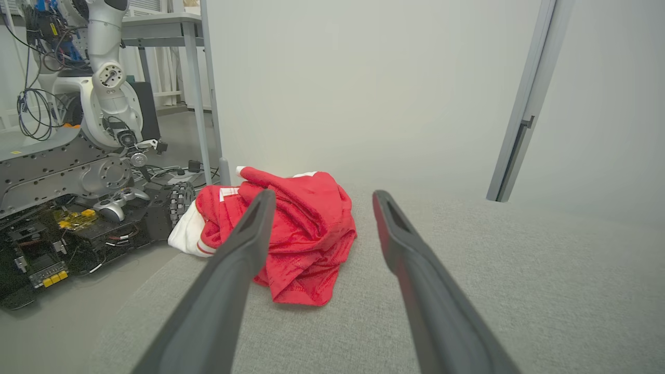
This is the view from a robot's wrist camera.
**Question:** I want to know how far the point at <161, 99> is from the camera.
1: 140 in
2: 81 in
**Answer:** 1: 140 in

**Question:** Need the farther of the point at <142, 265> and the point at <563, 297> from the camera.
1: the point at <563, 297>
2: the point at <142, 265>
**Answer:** 2: the point at <142, 265>

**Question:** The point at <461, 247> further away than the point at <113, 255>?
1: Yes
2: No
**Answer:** 2: No

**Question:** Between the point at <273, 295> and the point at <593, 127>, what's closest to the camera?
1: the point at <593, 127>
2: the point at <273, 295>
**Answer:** 2: the point at <273, 295>

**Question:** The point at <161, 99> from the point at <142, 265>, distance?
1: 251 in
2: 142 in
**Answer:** 2: 142 in

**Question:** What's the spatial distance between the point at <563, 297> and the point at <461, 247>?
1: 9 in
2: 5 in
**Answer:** 2: 5 in

